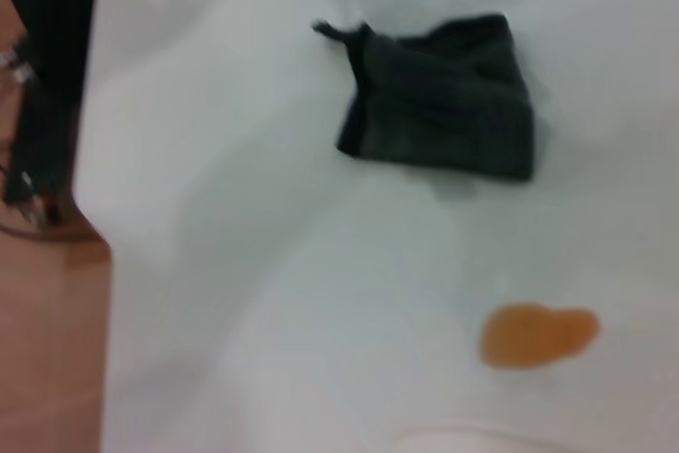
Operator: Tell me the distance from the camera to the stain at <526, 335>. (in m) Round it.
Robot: That's 0.31m.
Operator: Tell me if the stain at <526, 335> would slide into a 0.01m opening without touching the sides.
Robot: no
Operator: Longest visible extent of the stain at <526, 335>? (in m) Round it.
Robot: My estimate is 0.05m.
